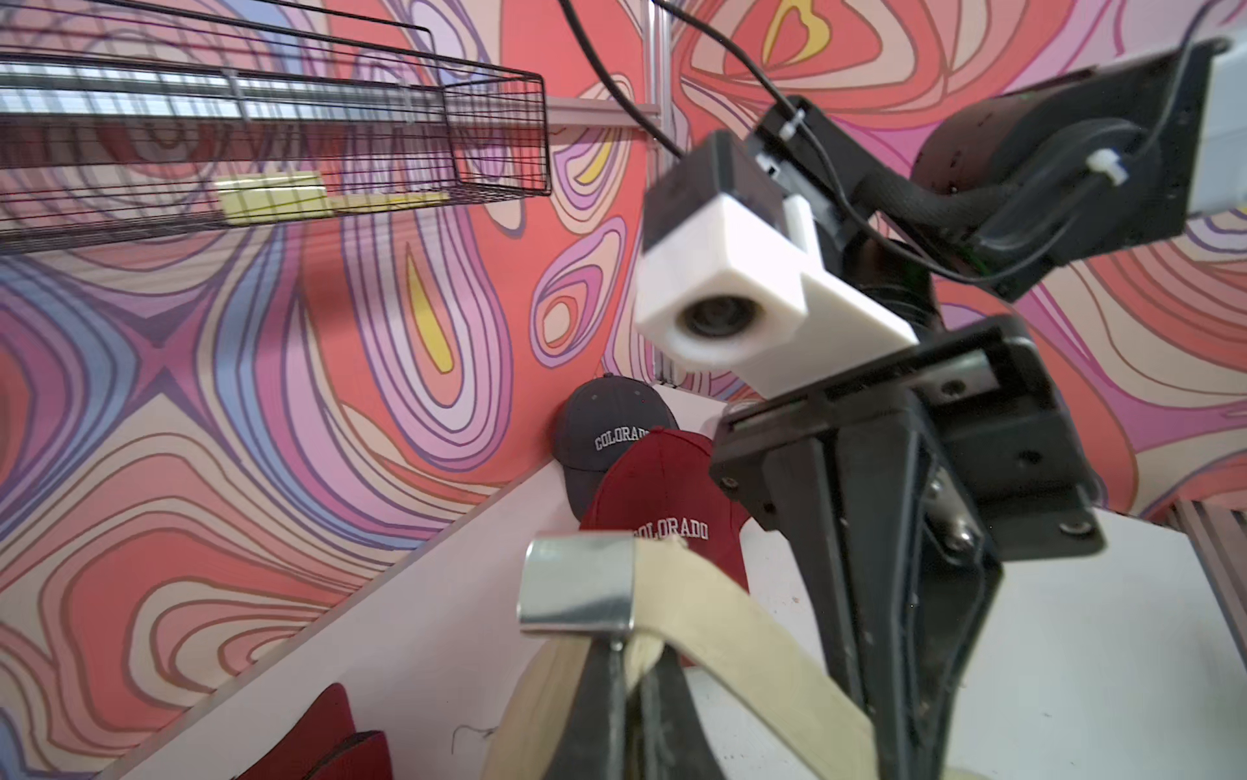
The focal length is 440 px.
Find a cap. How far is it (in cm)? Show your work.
Location: (612, 410)
Edge pixels: (564, 468), (649, 386)
Apparent span = √((649 - 564)² + (468 - 386)²) = 118 px
Real span ≈ 16.6 cm
Depth = focal length · real span / apparent span = 440 · 16.6 / 118 = 61.9 cm
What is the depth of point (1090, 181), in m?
0.16
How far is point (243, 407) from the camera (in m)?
0.40
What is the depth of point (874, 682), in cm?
9.9
